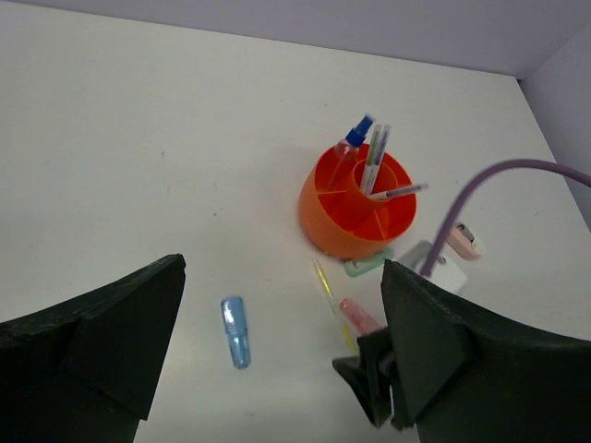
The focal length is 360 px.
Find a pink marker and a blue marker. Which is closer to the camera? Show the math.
Pink marker: pixel (354, 313), depth ≈ 49.2 cm
Blue marker: pixel (233, 305), depth ≈ 44.4 cm
Compare the depths: 44.4 < 49.2
Closer to the camera: blue marker
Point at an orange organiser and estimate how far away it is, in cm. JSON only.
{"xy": [335, 226], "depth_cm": 44.0}
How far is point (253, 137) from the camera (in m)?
0.570
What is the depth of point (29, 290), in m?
0.398
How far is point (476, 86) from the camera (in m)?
0.806
